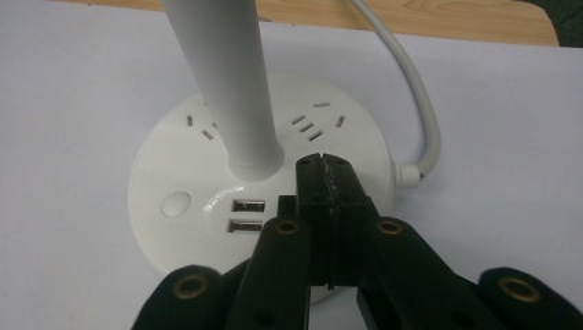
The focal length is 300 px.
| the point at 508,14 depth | 258 millimeters |
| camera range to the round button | 123 millimeters |
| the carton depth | no carton visible |
